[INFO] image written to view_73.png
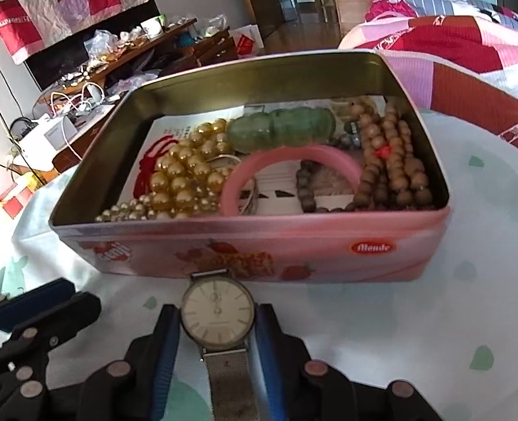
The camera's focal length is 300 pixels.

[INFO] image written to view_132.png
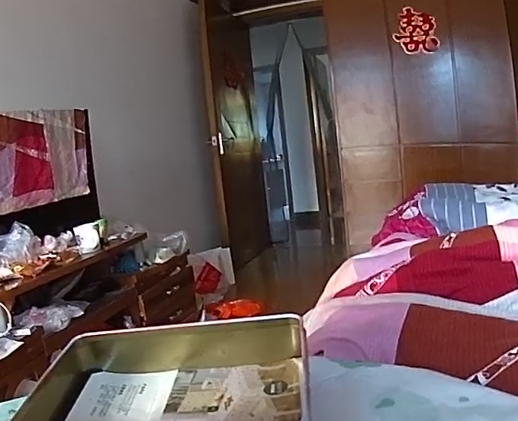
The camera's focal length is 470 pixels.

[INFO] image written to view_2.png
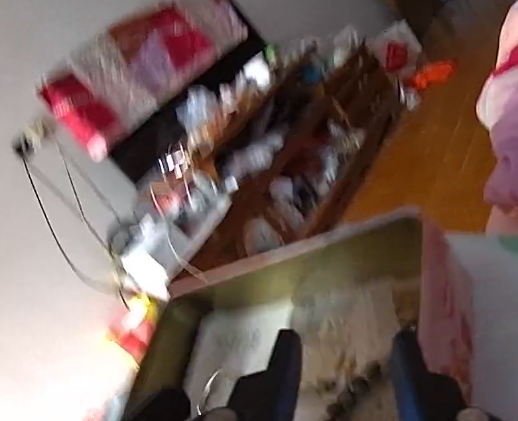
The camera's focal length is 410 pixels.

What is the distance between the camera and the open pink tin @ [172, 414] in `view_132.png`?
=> 31.8 cm.
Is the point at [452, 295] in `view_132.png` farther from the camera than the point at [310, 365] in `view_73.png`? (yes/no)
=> Yes.
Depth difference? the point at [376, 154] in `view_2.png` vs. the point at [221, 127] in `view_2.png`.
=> 37.4 cm.
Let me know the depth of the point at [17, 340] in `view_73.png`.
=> 8.3 cm.
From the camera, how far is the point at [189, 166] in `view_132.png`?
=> 300.7 cm.
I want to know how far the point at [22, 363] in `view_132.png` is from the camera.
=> 116.2 cm.
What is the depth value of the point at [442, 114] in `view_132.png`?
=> 278.8 cm.
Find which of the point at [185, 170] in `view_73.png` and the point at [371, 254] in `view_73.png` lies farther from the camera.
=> The point at [185, 170] in `view_73.png`.
